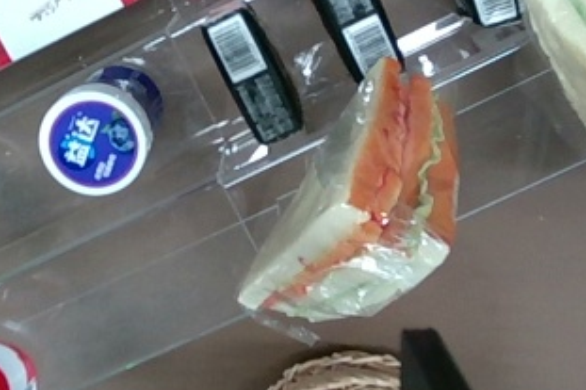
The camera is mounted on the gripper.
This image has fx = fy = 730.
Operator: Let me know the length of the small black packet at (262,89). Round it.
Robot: 7cm.
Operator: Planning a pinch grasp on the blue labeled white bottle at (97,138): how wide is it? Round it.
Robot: 5cm.
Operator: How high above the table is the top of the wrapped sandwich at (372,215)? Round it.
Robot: 26cm.
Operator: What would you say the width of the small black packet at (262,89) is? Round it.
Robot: 3cm.
